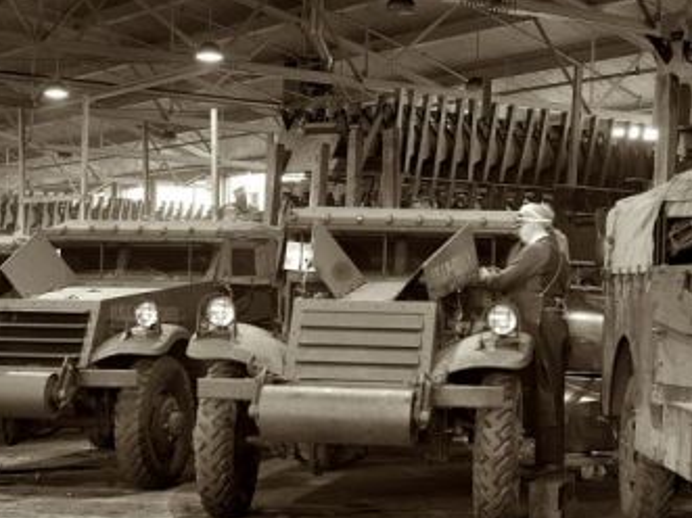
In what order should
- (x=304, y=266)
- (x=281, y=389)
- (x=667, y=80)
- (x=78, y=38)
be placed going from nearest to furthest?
(x=281, y=389) < (x=304, y=266) < (x=667, y=80) < (x=78, y=38)

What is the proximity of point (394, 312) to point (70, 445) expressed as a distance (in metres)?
4.48

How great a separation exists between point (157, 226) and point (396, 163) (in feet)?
16.4

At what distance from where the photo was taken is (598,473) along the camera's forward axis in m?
8.78

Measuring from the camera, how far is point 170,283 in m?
9.53

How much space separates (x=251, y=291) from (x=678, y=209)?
3681mm

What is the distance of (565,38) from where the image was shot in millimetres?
20118

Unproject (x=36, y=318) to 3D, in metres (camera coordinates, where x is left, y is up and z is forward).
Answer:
(1.92, -0.37, 8.86)

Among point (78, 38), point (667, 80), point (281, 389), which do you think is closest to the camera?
point (281, 389)

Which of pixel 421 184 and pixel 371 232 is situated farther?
pixel 421 184

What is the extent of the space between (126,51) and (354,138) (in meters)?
4.50

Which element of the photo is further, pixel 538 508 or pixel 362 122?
pixel 362 122

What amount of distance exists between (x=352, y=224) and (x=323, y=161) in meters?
6.29

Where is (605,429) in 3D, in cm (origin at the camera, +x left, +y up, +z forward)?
(-166, -109, 927)

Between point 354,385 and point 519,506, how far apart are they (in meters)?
1.20

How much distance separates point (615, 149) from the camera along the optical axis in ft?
51.0

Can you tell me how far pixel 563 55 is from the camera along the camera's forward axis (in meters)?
18.9

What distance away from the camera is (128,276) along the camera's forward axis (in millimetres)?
9663

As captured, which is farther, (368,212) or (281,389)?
(368,212)

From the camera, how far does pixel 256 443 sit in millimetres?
7442

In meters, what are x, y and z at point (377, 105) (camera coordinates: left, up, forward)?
(-0.31, 1.56, 14.81)

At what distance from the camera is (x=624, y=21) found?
1570 centimetres

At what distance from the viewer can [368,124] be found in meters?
14.7
